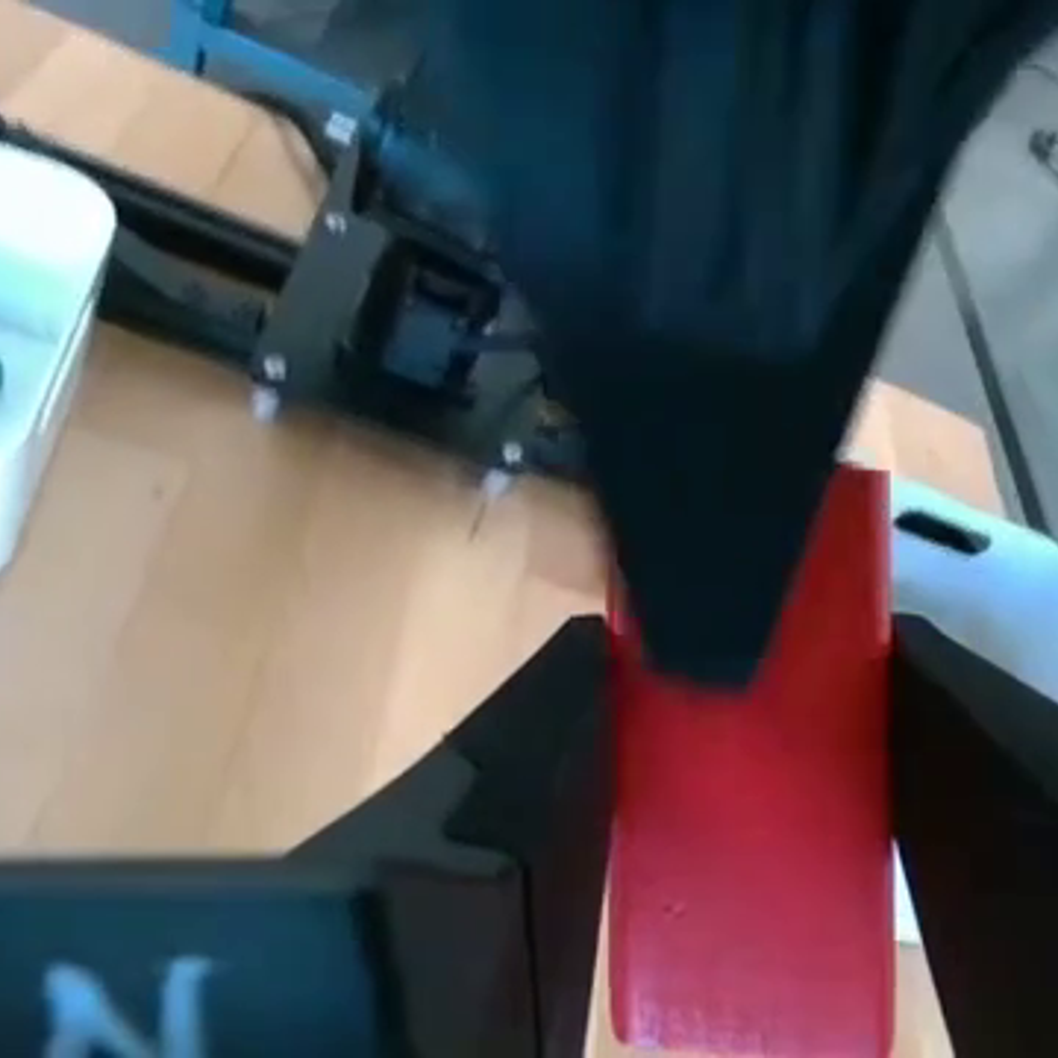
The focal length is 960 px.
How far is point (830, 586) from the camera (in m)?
0.10
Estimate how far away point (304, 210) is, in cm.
49.6
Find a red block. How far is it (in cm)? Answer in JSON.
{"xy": [747, 886], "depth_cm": 9.4}
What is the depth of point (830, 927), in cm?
9.4
